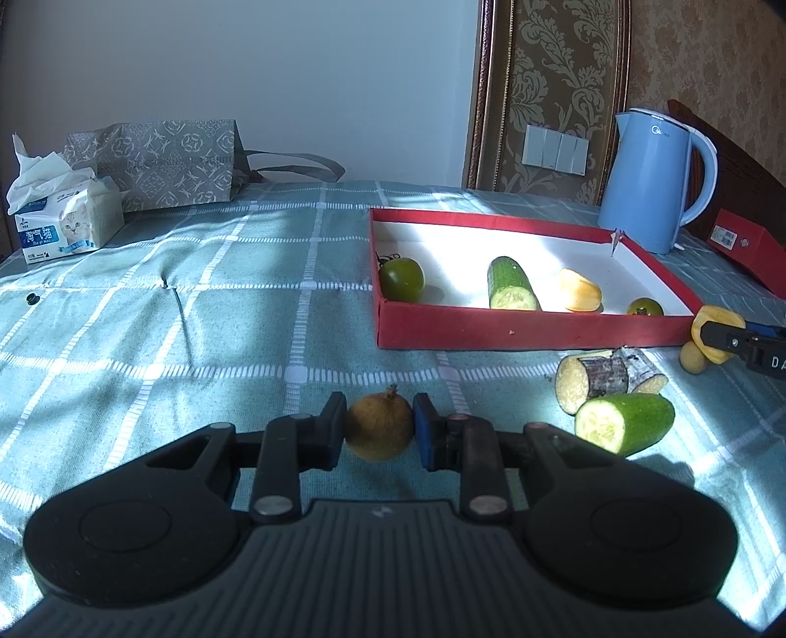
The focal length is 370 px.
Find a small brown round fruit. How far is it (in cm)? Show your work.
Pixel: (380, 426)
Edges: (367, 395), (392, 458)
Size in the image = sqrt((392 - 367)**2 + (458 - 395)**2) = 68 px
Actual size ~ 2.6 cm
Distance from the camera = focal length * actual size / size in the image = 370 * 2.6 / 68 = 14.1 cm
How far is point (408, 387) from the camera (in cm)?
20.1
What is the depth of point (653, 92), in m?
0.661
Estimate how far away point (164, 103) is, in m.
0.593
